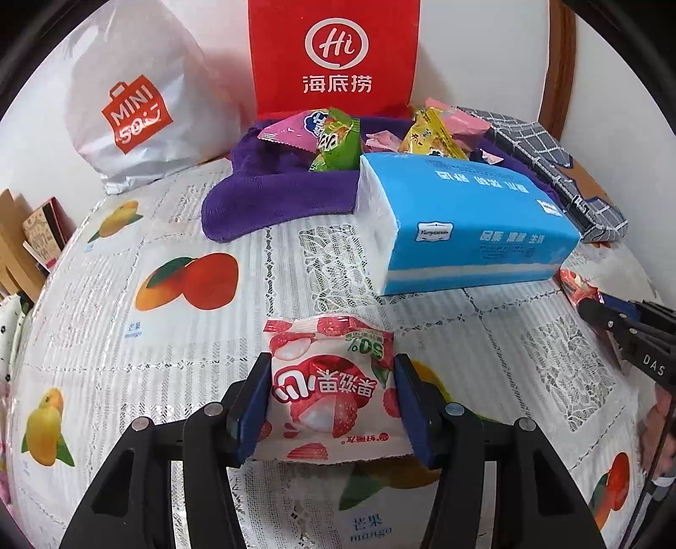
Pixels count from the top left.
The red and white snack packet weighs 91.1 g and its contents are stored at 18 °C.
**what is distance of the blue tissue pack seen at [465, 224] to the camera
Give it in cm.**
The blue tissue pack seen at [465, 224] sits about 11.2 cm away.

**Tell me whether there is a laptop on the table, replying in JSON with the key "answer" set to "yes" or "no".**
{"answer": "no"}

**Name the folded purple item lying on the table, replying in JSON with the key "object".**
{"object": "towel"}

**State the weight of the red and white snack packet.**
91.1 g

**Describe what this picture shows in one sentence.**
A black gripper with blue fingertips reaches around a small red and white snack packet on a fruit-patterned tablecloth, with a blue pack, a purple cloth, colourful snack packets and bags behind it.

